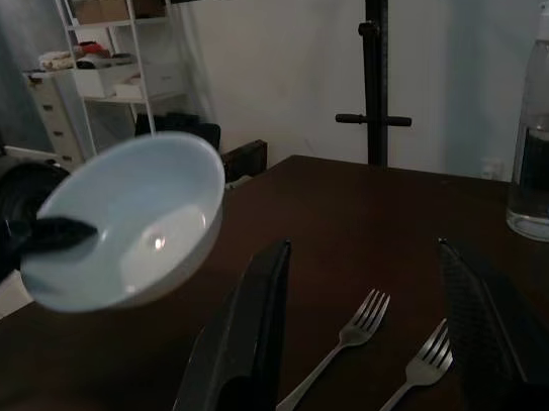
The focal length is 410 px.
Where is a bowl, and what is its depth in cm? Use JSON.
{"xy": [138, 219], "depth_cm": 33.5}
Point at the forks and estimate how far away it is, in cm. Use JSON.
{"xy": [339, 345], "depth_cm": 29.0}
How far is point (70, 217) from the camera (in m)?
0.313
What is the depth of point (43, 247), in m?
0.290
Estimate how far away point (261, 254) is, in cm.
10.1
